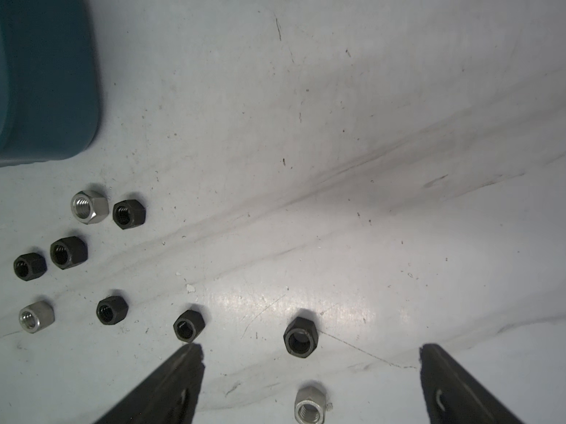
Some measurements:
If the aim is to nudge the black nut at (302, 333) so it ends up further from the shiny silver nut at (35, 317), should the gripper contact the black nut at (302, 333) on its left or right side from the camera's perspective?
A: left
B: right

A

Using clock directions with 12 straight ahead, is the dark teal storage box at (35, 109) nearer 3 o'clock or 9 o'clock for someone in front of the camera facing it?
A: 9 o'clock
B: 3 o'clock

B

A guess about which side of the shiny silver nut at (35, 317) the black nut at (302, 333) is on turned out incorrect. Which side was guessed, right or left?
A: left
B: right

A

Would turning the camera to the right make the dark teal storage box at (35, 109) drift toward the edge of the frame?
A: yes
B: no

A

